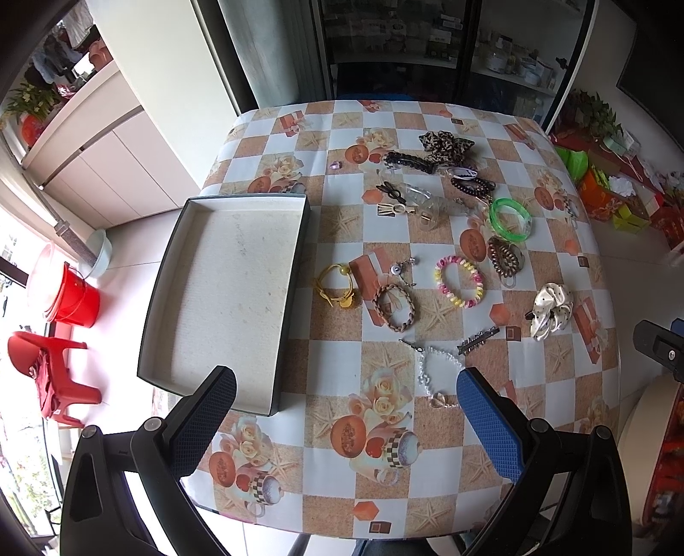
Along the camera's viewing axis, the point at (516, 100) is 74 centimetres out.
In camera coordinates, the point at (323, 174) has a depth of 40 centimetres.
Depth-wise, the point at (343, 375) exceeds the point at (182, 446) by 24 centimetres.
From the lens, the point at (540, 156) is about 38 centimetres away.
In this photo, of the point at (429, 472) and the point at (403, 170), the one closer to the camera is the point at (429, 472).
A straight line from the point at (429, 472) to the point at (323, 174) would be 45 centimetres long.
